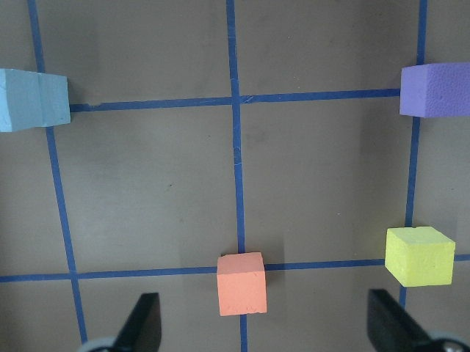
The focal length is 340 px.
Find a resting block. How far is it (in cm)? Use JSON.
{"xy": [420, 252], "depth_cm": 42.5}
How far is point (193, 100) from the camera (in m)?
0.442
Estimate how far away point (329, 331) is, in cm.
51.6
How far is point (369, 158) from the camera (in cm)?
45.9
